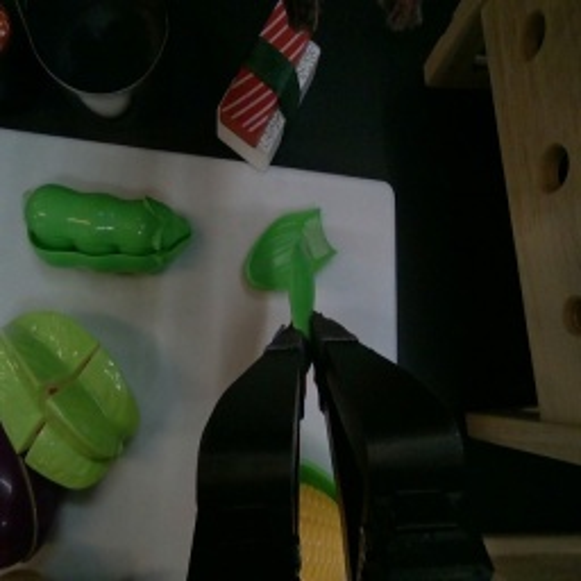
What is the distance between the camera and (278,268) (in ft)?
0.68

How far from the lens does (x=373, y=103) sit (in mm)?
254

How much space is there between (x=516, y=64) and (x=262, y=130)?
138 mm

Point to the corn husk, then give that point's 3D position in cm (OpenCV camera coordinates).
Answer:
[291,246], at (0.0, -1.9, 20.9)

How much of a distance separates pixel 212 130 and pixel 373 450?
0.650 ft

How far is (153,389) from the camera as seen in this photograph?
0.638ft

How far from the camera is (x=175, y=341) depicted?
20.1 centimetres

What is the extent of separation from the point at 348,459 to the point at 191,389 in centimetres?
11.5

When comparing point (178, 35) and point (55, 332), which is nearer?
point (55, 332)

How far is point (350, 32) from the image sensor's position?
0.26m

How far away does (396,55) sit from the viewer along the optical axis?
26.6 cm

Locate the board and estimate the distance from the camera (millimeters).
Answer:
[203,182], 220 millimeters

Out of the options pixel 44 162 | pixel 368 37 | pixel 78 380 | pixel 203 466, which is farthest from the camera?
pixel 368 37

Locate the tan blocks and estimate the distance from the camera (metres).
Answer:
[527, 205], 0.180 metres

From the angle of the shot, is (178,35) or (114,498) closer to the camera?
(114,498)

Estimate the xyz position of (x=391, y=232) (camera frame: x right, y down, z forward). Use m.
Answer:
(0.066, -0.028, 0.237)

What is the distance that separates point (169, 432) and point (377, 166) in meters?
0.18

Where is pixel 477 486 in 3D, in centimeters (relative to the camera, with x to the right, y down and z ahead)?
(11.4, 9.1, 21.7)

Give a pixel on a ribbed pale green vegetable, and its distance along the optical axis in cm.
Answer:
(66,400), 15.4 cm

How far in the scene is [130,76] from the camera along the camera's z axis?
0.730 feet

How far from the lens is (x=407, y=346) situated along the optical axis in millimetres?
225
